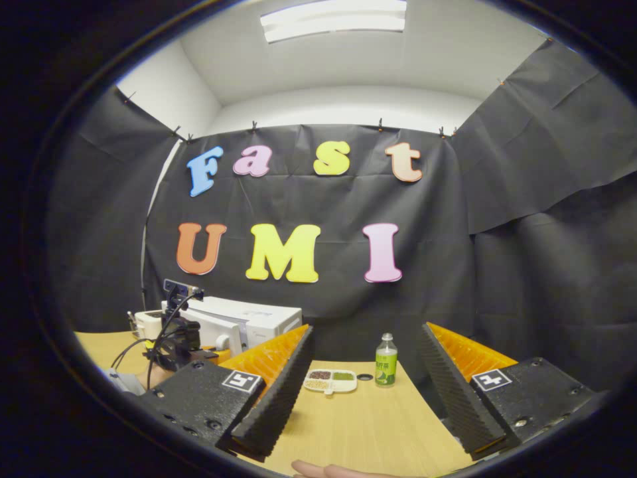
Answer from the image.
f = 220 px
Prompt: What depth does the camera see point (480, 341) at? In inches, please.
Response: 25.1

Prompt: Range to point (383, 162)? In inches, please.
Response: 40.5

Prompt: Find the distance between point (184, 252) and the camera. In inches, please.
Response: 38.8

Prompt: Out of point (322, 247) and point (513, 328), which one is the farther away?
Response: point (322, 247)

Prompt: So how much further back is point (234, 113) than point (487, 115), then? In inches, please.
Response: 49.7

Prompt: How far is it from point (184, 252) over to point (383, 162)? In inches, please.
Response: 47.2

